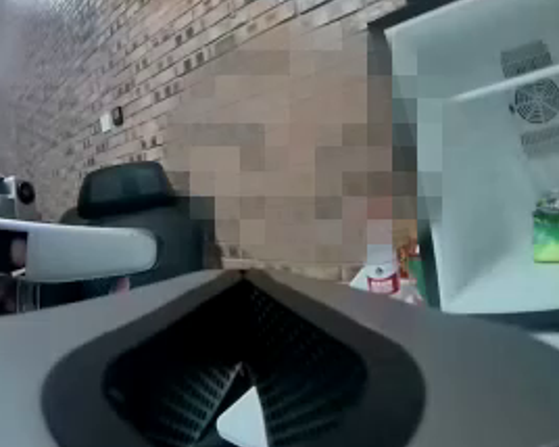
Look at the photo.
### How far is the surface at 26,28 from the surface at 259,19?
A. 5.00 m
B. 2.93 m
B

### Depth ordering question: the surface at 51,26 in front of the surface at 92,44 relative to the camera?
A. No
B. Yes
A

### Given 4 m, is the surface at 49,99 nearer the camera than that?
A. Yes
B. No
A

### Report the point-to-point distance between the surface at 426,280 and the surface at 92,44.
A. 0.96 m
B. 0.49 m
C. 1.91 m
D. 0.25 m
C

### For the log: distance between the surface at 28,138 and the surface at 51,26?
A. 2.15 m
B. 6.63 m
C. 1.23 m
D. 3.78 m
C

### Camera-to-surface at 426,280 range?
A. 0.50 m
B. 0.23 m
A

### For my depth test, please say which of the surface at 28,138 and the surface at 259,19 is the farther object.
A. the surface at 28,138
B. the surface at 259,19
A

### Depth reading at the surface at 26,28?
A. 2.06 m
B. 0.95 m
A

